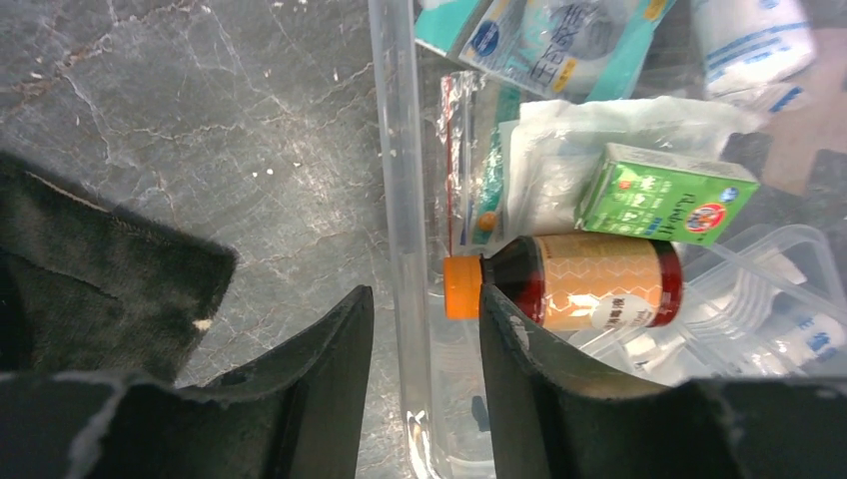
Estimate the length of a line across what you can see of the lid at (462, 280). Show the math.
Actual span ≈ 2.8 cm
Edge pixels: (462, 256), (462, 318)
Span in pixels = 318 - 256 = 62 px
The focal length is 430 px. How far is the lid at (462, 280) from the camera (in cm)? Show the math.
Distance from the camera = focal length · actual span / span in pixels = 430 · 2.8 / 62 = 19.4 cm
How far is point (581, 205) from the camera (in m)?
0.18
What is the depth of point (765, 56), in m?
0.16
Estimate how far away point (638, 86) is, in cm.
20.5
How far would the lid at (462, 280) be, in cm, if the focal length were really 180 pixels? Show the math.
Distance from the camera = focal length · actual span / span in pixels = 180 · 2.8 / 62 = 8.1 cm
